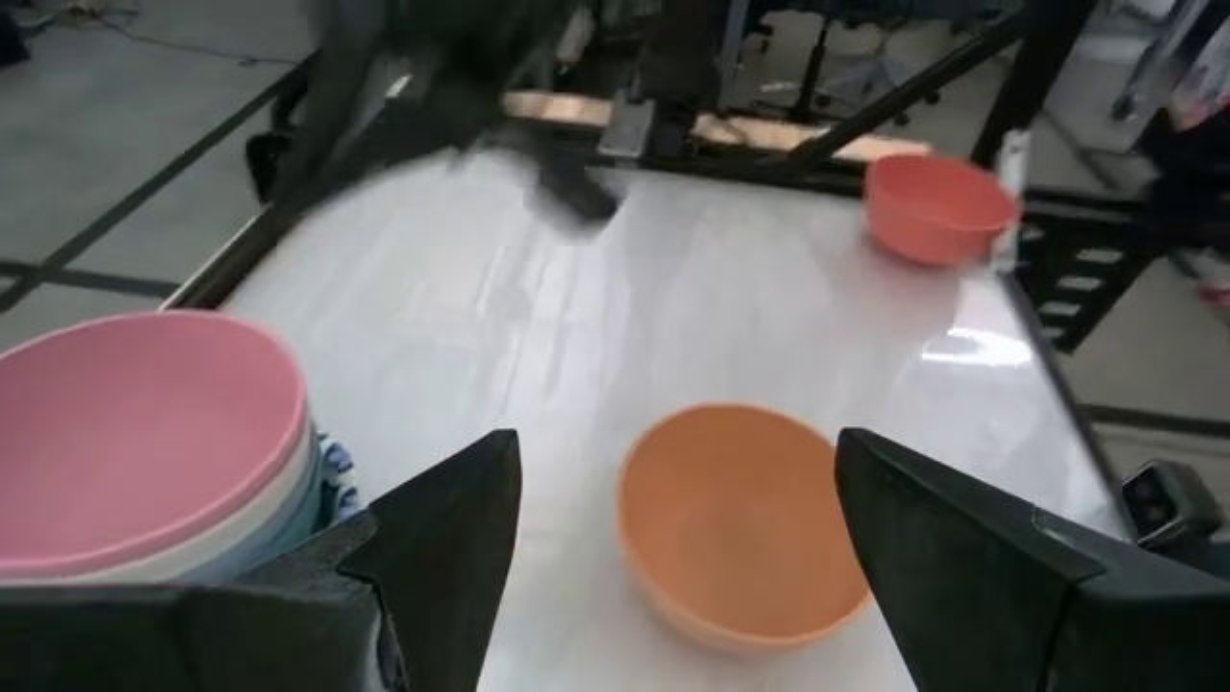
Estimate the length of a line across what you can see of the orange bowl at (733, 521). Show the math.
True size ≈ 15.2 cm
Edges: (705, 407), (766, 651)
Size in the image = √((766 - 705)² + (651 - 407)²) = 252 px
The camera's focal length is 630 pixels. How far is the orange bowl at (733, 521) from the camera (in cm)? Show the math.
Distance = focal length × true size / size in the image = 630 × 15.2 / 252 = 38.0 cm
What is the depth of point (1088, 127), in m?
3.623
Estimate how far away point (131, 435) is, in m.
0.332
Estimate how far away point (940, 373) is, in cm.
57.1
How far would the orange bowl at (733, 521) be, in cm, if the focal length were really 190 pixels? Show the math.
Distance = focal length × true size / size in the image = 190 × 15.2 / 252 = 11.5 cm
